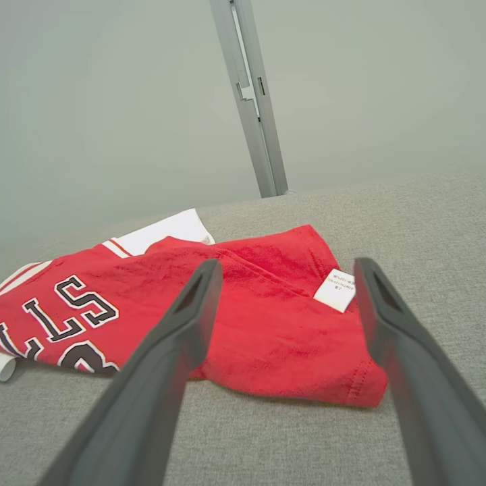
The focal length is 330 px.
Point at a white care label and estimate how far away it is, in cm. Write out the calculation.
Location: (337, 291)
Endpoints: (329, 305), (345, 272)
Size in pixels = √((345 − 329)² + (305 − 272)²) = 37 px
True size ≈ 2.9 cm
Distance = focal length × true size ÷ size in pixels = 330 × 2.9 ÷ 37 = 25.9 cm
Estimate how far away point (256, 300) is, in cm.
26.7
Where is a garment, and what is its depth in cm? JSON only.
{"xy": [69, 314], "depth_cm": 28.9}
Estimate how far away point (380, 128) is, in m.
0.725
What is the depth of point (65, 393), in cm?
25.1
